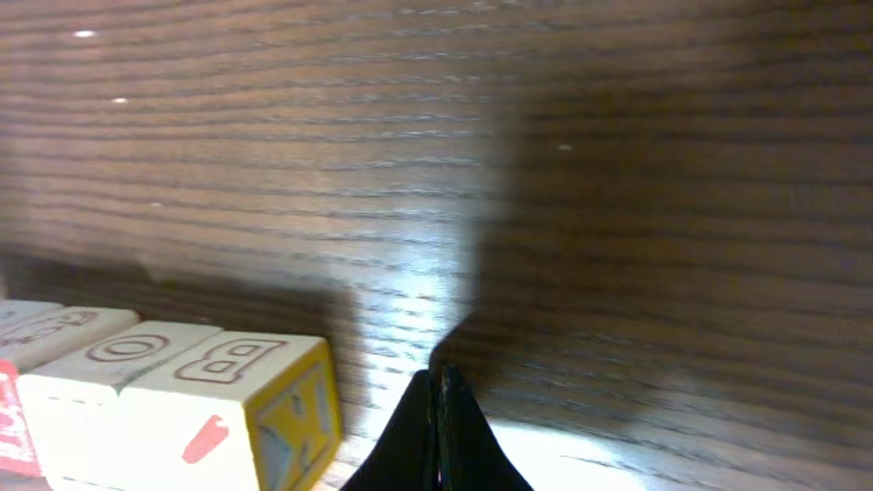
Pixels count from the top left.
* **sideways and up-down gripper shift to the white block at (71,389):** 74 millimetres to the left, 6 millimetres up
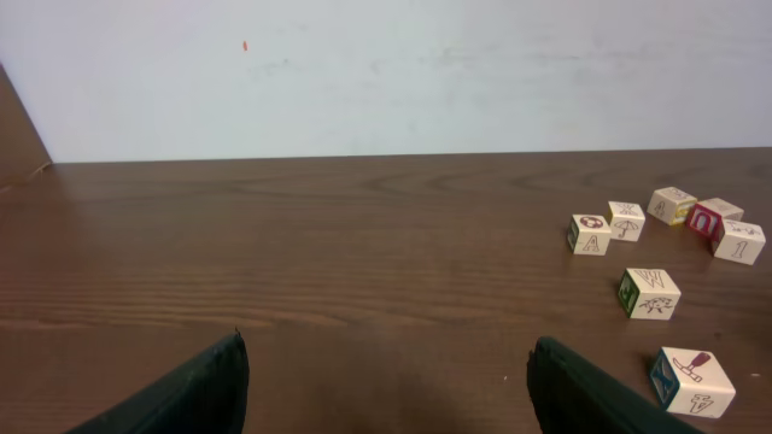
* **sideways and up-down gripper shift to the white block at (692,385):** 184 millimetres to the right, 121 millimetres down
